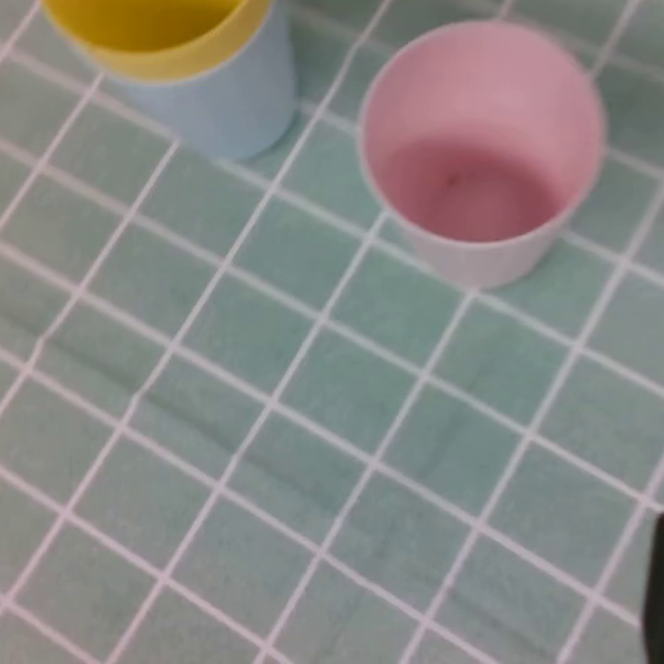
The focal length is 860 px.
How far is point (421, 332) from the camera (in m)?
0.37
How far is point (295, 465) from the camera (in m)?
0.36
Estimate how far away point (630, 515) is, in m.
0.34
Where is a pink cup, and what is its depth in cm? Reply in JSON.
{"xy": [484, 137], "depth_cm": 35.5}
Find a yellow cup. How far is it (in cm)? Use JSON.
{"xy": [155, 31], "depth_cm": 35.0}
